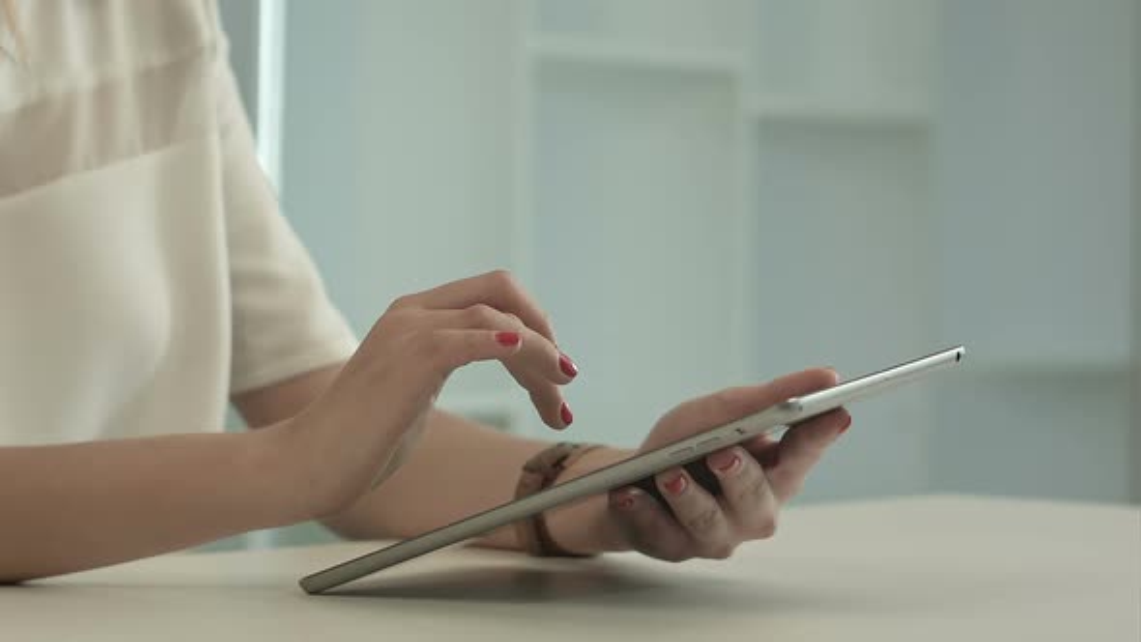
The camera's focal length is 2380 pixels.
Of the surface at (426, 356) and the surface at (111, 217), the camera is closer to the surface at (426, 356).
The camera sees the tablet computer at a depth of 811 mm.
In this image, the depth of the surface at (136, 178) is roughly 1153 mm.
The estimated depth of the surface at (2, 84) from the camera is 1064 mm.
